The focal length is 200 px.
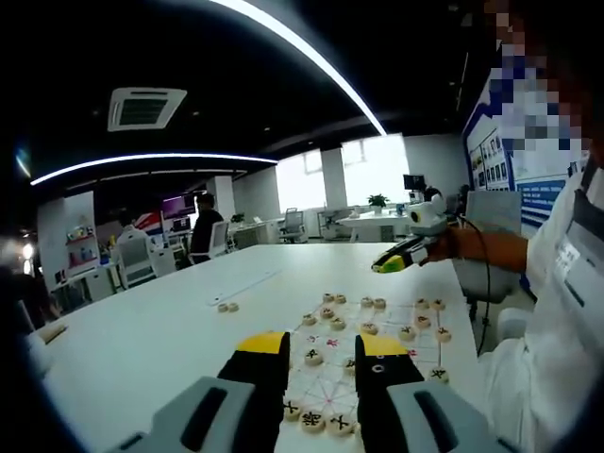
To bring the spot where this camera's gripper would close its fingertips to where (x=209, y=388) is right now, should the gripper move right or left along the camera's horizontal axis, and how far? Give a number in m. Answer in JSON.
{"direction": "left", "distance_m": 0.036}

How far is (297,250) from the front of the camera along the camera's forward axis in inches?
40.04

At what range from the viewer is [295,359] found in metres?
0.258

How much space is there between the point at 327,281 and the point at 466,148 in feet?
15.451

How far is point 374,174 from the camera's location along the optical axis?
14.615 feet

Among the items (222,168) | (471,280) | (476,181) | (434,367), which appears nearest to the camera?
(434,367)

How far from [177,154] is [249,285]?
412.8 cm

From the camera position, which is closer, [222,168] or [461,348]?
[461,348]

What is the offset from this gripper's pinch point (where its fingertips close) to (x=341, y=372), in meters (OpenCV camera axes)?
(0.035, 0.117, 0.098)

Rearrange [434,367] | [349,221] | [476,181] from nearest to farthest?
[434,367] → [349,221] → [476,181]

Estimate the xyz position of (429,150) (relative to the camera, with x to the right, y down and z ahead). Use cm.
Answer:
(261.1, -216.0, 370.2)

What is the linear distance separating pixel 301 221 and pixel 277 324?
430.9 cm

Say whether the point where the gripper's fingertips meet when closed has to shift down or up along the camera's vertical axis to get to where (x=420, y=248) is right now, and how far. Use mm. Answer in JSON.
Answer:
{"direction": "up", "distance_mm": 42}

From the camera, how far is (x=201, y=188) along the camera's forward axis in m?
6.128

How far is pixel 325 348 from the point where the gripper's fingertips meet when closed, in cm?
18.7

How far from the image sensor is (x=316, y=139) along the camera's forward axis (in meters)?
4.542

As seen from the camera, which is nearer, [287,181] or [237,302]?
[237,302]

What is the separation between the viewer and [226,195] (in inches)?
244.46

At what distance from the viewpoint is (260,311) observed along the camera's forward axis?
0.417m

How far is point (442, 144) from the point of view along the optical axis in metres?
3.520

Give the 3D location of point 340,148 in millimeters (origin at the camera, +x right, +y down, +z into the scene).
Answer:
(609, -2471, 4729)

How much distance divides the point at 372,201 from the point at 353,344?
10.442ft

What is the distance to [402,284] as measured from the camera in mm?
461

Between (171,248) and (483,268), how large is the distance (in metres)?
3.703

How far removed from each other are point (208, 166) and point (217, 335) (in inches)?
238.33

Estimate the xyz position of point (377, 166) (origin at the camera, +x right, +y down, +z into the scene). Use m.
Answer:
(1.469, -1.859, 4.378)

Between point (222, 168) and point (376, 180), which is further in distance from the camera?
point (222, 168)
